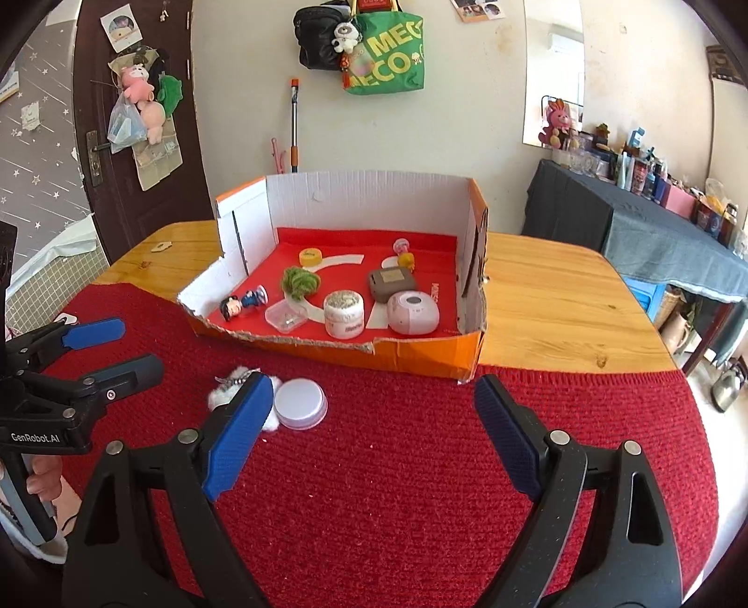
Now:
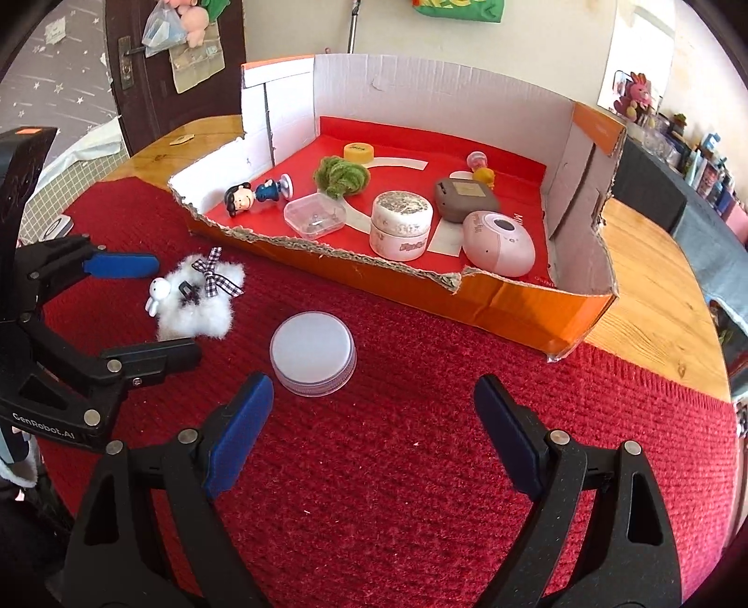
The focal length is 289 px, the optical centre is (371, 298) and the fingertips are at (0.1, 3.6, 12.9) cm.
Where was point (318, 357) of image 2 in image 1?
[303, 403]
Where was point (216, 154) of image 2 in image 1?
[207, 272]
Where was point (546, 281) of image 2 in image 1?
[452, 331]
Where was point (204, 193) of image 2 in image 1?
[201, 303]
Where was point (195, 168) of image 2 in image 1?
[194, 285]
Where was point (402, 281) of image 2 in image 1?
[346, 353]
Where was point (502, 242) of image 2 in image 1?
[411, 313]
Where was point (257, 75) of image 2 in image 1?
[227, 204]
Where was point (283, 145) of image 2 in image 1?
[252, 257]
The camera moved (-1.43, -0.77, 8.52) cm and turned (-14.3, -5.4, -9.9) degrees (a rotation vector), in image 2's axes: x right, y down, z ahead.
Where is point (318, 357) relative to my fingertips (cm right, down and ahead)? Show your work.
Match in image 1: (303, 403)
Lens distortion: too large to triangulate
Depth by eye ≈ 12.1 cm
Right of the camera = (x − centre x) × depth ÷ focal length = (318 − 371) × 12.1 ÷ 289 = -2.2 cm
Down from the camera = (y − centre y) × depth ÷ focal length = (357 − 298) × 12.1 ÷ 289 = 2.5 cm
From the fingertips = (right, down, depth) − fingertips = (-2.2, 2.5, 12.1) − (0.1, 3.6, 12.9) = (-2.3, -1.1, -0.8) cm
Between the fingers? maybe
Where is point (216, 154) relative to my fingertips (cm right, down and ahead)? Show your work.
Match in image 1: (207, 272)
Lens distortion: too large to triangulate
Depth by eye ≈ 18.8 cm
Right of the camera ≈ -12.6 cm
Down from the camera ≈ -11.7 cm
From the fingertips = (right, down, depth) − fingertips = (-12.6, -11.7, 18.8) − (0.1, 3.6, 12.9) = (-12.7, -15.3, 5.9) cm
Between the fingers? no
